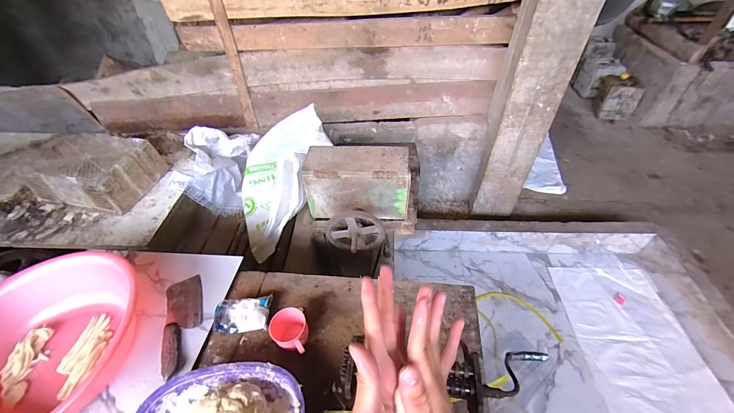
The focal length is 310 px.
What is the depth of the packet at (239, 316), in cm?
71.8
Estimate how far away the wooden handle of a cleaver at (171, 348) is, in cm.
67.2
